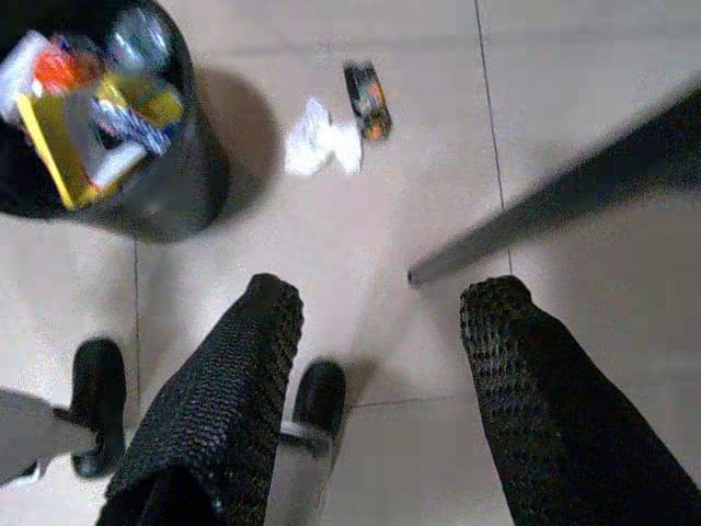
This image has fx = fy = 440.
| Euclidean distance the tissue to the wrapper (centimetres) | 9 |
| the wrapper width, estimated (centimetres) | 5 |
| length estimate for the wrapper (centimetres) | 11 |
